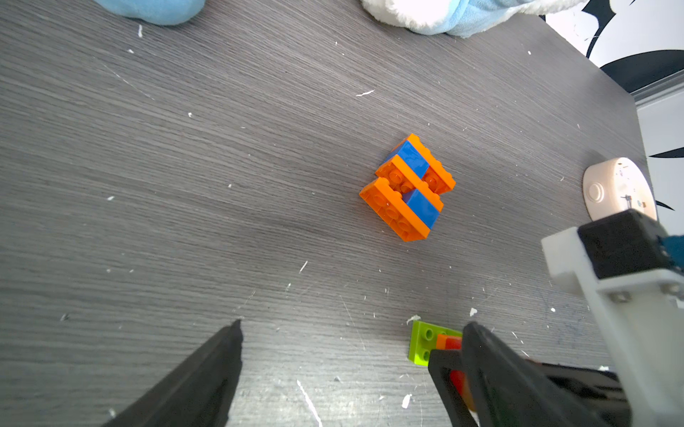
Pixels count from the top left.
Aligning the TCP with the small green square brick near column 424, row 334 requires a shift to the right.
